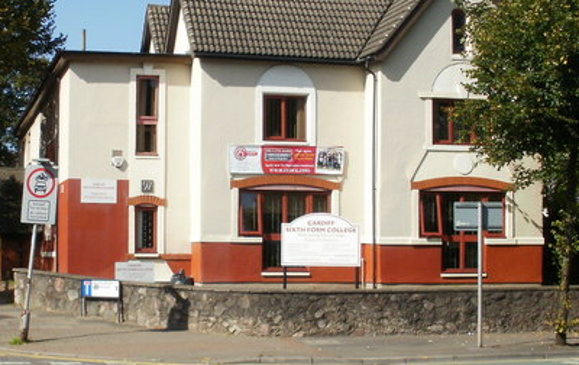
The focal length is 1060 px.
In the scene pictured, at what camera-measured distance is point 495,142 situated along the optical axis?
69.8ft

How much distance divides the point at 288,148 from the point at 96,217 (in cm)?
548

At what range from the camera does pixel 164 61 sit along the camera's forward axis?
1149 inches

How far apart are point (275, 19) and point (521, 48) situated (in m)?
11.0

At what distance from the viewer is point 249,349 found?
19810mm

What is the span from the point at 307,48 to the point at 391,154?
148 inches

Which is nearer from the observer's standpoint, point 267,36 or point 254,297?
point 254,297

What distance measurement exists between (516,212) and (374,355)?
1095 centimetres

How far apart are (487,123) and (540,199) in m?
9.04

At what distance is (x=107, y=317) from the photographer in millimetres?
24207

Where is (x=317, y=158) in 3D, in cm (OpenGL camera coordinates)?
(77, 65, -2871)

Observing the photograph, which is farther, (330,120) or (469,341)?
(330,120)

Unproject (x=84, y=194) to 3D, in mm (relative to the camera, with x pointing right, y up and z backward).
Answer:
(-5469, -324, -28594)

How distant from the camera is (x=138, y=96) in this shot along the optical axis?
29.2 metres

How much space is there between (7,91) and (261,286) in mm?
30827

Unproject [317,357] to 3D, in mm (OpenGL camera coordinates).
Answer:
(508, -3117, -19038)

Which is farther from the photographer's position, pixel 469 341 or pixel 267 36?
pixel 267 36

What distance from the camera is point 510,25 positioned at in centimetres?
2001

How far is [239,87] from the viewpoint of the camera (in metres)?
28.5

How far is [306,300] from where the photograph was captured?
864 inches

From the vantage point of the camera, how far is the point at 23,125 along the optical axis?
43.5 metres
